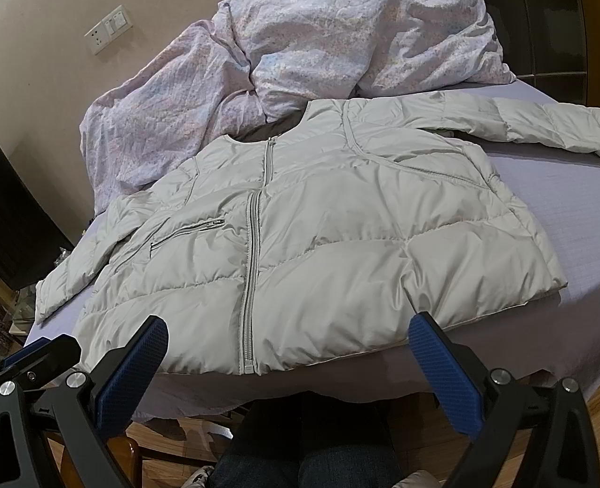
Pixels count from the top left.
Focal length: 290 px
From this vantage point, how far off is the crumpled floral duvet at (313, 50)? About 515 millimetres.
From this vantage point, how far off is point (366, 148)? About 363 millimetres.
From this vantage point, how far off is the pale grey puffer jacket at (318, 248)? About 252 millimetres.
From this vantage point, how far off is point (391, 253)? About 226 millimetres.
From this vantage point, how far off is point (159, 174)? About 652 millimetres.
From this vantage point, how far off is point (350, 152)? About 362 millimetres.
